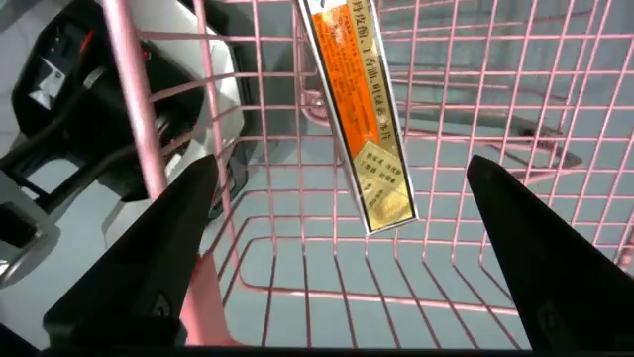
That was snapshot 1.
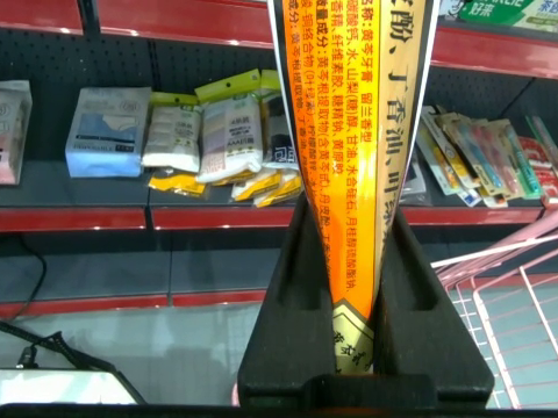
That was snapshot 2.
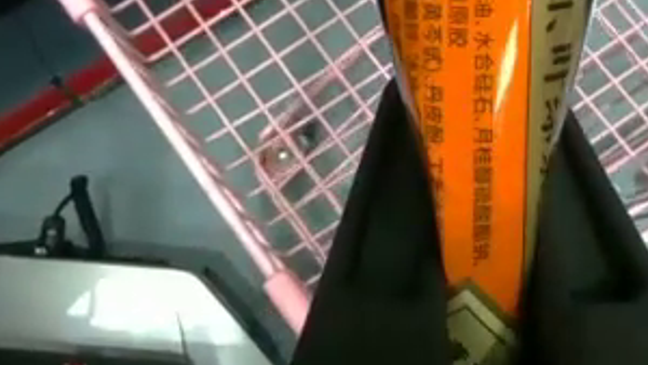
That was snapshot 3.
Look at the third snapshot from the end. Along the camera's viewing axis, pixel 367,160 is 7.8 inches out.
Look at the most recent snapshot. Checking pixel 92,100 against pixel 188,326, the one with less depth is pixel 188,326.
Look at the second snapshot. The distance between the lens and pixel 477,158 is 32.9 inches.
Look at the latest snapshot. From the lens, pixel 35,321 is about 32.4 inches away.
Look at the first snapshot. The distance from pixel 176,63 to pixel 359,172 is 20.2 inches.
